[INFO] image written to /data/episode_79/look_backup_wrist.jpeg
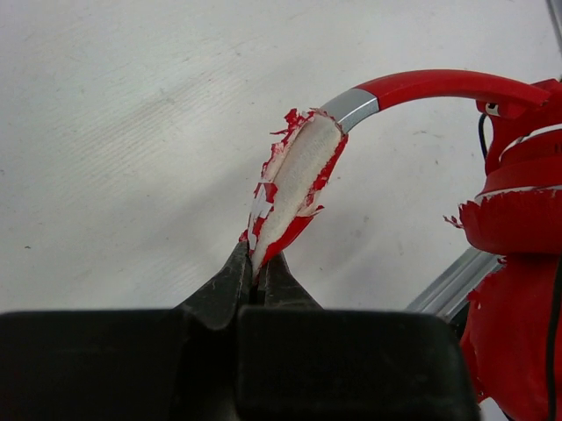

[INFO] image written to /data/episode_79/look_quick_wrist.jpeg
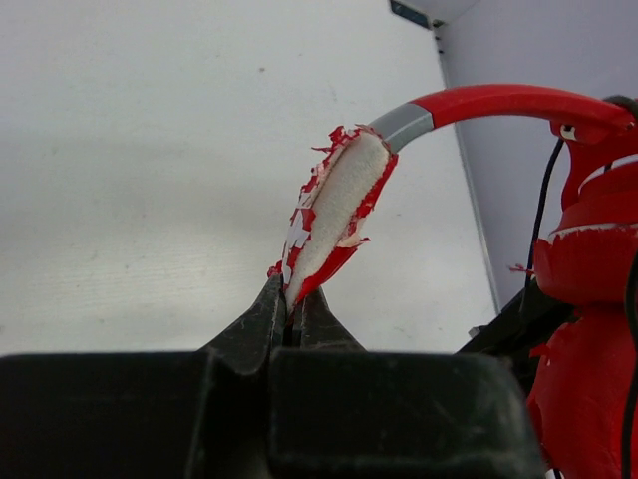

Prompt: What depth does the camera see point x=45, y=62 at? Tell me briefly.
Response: Estimated at 13.4 inches.

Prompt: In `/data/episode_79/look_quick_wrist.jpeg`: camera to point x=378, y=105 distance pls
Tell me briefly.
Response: Roughly 23.2 inches from the viewpoint.

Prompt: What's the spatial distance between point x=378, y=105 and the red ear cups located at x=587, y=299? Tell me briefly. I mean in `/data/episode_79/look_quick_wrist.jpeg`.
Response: I get 19.8 inches.

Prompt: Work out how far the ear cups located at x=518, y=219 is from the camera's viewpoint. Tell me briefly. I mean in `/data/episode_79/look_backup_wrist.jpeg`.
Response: Its depth is about 5.1 inches.

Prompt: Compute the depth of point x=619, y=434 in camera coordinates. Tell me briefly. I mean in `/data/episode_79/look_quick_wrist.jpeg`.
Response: It's 5.4 inches away.

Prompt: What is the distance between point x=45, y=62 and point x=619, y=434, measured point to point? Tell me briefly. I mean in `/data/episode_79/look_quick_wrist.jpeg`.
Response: About 18.1 inches.

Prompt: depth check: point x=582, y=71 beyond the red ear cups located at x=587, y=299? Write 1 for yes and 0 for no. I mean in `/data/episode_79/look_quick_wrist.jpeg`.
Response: 1

